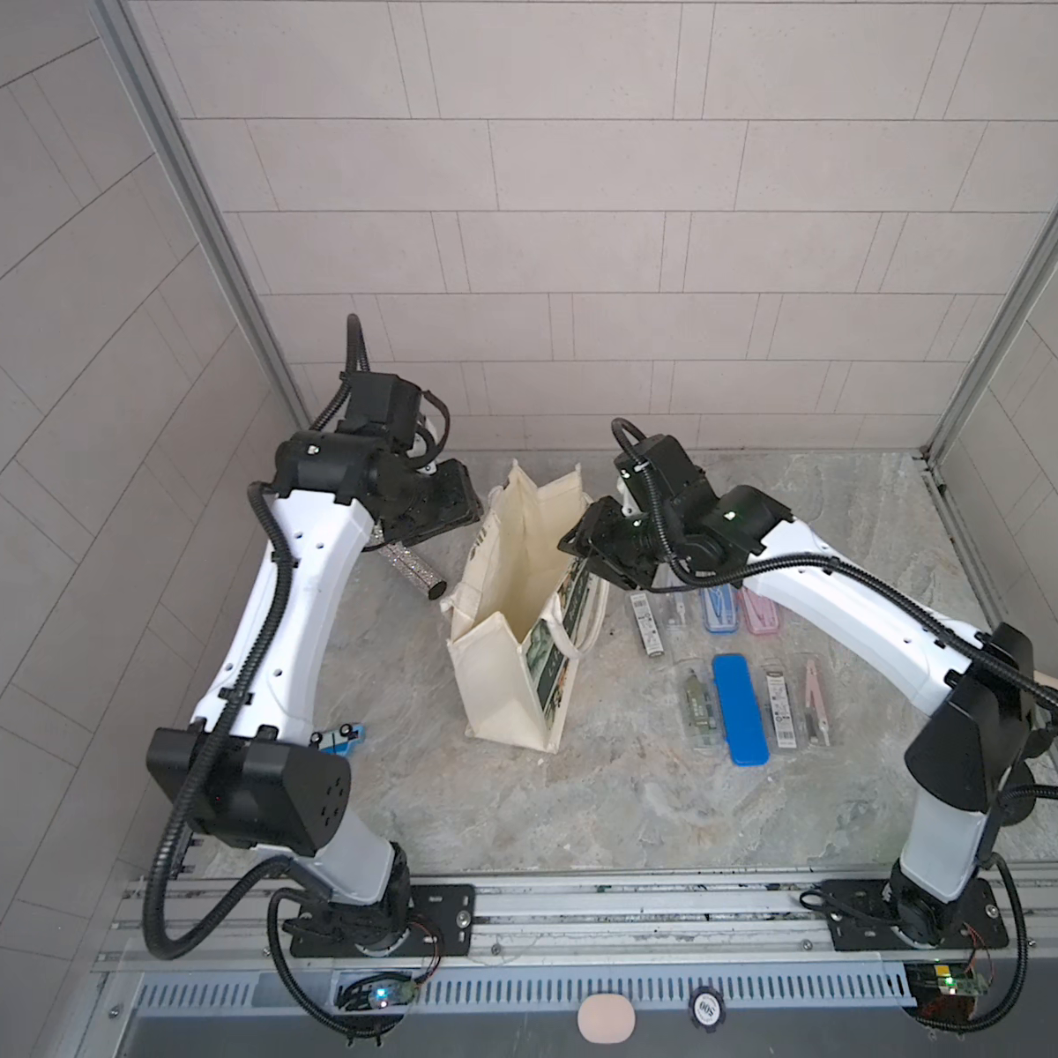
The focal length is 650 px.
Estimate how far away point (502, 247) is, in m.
0.95
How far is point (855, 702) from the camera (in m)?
0.91
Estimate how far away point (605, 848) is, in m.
0.79
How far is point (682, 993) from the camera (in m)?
0.69
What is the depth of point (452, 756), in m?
0.86
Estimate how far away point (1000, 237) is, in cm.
93.2
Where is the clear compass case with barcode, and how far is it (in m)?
(781, 688), 0.903 m
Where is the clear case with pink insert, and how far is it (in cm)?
(817, 718), 88.1 cm
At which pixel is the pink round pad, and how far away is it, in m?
(607, 1019), 0.661 m
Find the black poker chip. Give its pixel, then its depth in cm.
(706, 1008), 68.3 cm
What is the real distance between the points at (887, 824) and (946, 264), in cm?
78.7
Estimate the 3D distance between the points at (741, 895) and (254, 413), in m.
0.98
